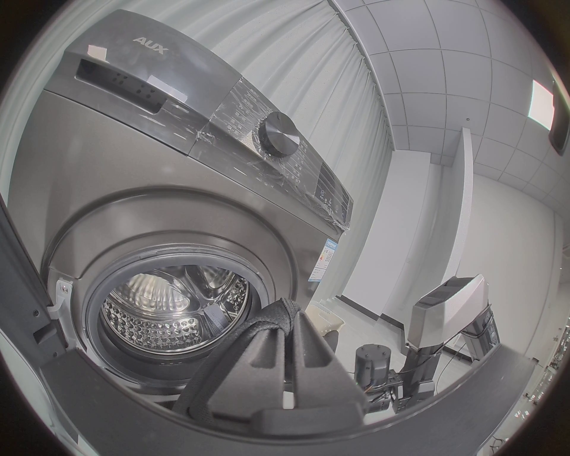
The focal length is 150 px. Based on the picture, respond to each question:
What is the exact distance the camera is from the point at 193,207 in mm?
161

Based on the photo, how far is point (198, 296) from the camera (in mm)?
493

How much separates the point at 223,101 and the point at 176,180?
97 millimetres

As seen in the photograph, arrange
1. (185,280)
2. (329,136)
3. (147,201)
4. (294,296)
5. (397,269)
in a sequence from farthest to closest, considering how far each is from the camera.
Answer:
(397,269), (329,136), (185,280), (294,296), (147,201)

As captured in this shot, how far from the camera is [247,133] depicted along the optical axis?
15.7 cm

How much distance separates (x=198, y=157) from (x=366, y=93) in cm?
214.1

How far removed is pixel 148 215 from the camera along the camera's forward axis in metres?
0.130

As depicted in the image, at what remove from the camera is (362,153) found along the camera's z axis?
1492 millimetres

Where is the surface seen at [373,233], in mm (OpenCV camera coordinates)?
(1417, 96, 2268)

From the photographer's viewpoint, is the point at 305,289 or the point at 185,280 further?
the point at 185,280

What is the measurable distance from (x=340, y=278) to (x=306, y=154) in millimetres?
2139

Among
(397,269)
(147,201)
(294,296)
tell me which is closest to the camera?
(147,201)

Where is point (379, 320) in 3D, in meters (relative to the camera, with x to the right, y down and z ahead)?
(1.440, 1.426, 1.894)

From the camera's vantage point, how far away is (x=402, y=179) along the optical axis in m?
2.207

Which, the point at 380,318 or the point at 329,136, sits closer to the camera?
the point at 329,136

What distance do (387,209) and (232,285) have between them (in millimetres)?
2570

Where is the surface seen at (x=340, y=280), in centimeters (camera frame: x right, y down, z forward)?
(80.8, 77.7, 208.4)

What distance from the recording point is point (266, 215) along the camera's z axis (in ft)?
0.712

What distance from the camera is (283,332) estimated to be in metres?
0.067

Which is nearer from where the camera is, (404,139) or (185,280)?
(185,280)

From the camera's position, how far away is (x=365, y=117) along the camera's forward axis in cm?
138.7

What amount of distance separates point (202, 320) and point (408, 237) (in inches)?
103.62

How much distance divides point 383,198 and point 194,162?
2.823 m
